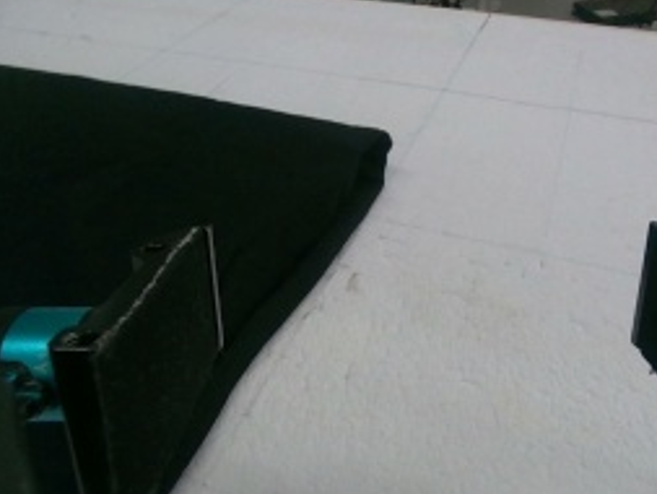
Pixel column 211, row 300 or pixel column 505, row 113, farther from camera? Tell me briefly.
Pixel column 505, row 113 is farther.
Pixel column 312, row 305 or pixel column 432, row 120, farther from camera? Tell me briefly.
Pixel column 432, row 120 is farther.
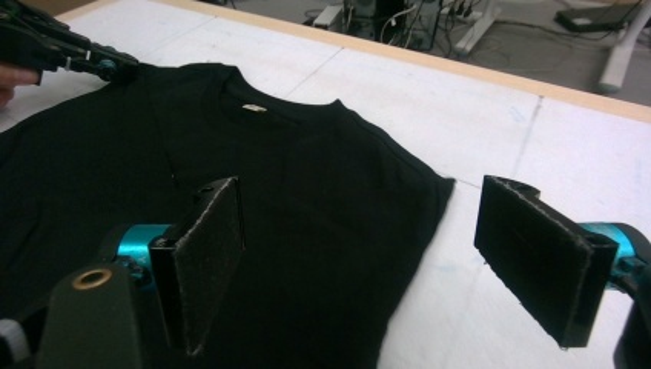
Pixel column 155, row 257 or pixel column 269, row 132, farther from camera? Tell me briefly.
Pixel column 269, row 132 is farther.
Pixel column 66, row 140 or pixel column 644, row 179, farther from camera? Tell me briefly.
Pixel column 66, row 140 is farther.
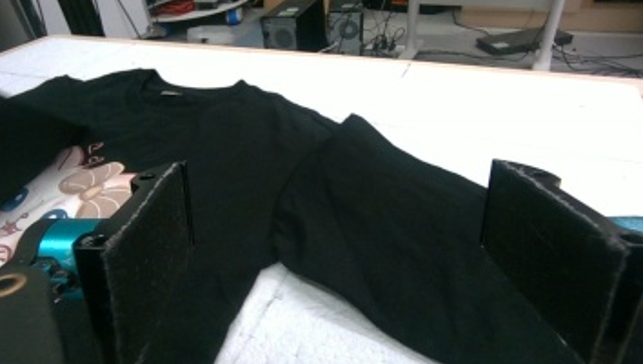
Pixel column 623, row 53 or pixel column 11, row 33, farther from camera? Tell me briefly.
Pixel column 623, row 53 is farther.
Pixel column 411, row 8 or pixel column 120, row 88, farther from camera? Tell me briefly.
Pixel column 411, row 8 is farther.
